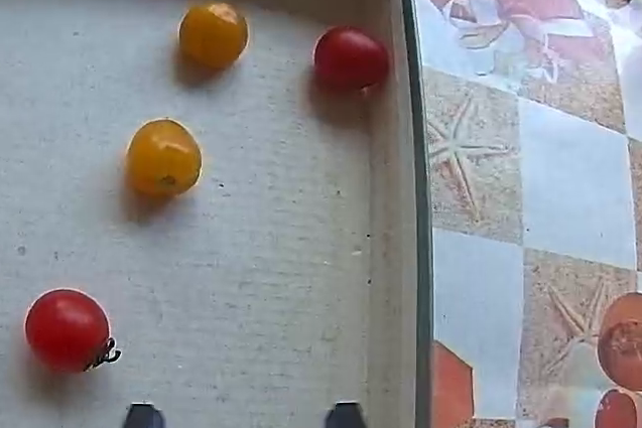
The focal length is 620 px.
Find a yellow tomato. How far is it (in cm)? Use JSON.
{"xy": [163, 153], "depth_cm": 16.9}
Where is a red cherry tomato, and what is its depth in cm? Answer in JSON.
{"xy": [348, 62], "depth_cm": 19.2}
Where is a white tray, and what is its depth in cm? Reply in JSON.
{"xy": [0, 12], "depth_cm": 18.4}
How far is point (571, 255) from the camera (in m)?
0.221
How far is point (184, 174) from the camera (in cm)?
17.3
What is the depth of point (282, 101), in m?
0.201
